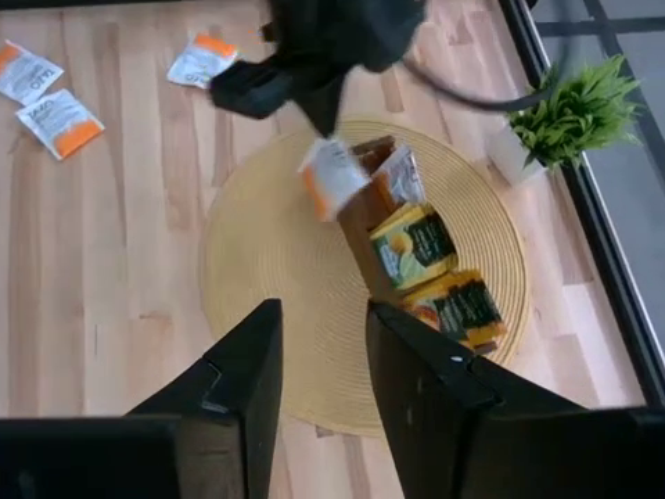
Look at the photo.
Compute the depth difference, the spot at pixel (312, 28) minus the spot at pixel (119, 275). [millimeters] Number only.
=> -154
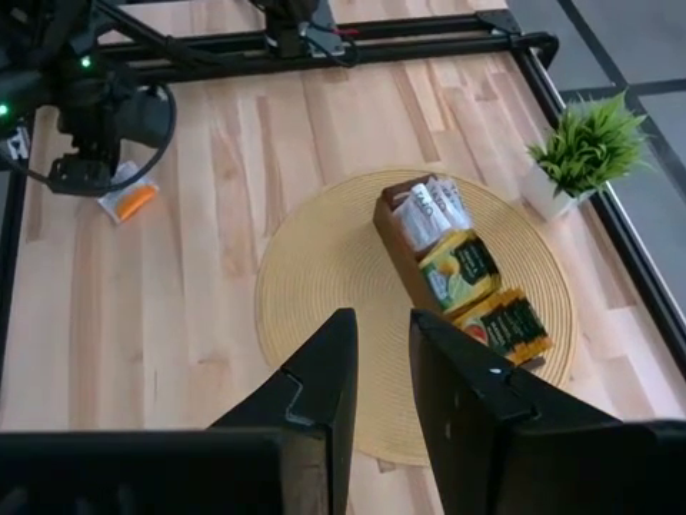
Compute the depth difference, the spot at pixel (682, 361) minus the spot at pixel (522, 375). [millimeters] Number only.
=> 444
